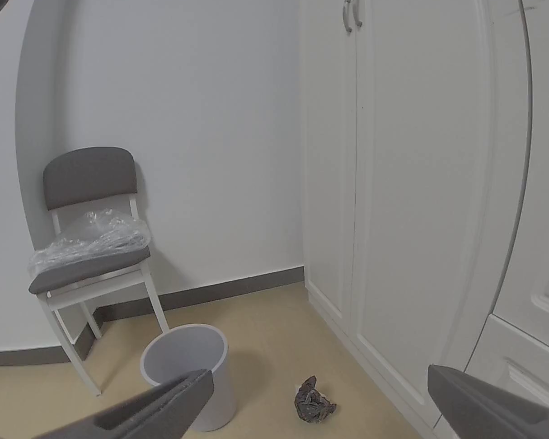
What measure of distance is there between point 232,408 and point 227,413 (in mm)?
24

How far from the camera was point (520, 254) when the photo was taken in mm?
195

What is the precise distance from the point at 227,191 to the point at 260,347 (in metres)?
0.690

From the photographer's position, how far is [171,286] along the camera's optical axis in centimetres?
110.6

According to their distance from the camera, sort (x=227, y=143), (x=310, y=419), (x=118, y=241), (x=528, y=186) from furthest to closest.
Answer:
(x=227, y=143), (x=118, y=241), (x=310, y=419), (x=528, y=186)

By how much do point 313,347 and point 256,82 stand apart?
115.3 centimetres

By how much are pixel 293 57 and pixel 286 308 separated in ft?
3.949

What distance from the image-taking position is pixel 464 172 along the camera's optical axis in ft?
0.928

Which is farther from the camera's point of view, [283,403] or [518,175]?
[283,403]

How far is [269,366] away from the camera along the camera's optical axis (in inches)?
28.33

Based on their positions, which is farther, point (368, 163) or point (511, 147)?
point (368, 163)

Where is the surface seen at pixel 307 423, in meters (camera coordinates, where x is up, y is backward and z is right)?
(-0.555, -0.486, 0.070)

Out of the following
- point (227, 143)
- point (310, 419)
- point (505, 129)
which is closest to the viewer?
point (505, 129)

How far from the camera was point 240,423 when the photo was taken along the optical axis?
0.509m

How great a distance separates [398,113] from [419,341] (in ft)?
1.564

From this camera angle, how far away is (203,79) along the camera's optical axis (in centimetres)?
95.8

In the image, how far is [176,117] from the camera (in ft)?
3.168

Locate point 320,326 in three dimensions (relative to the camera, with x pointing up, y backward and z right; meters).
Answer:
(-0.448, -0.902, 0.186)

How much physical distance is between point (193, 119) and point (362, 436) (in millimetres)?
1280

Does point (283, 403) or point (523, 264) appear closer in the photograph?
point (523, 264)

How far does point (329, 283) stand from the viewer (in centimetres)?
80.2

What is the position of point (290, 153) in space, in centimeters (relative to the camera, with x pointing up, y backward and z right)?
(32.1, -113.5, 7.4)

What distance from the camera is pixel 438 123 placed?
0.318m
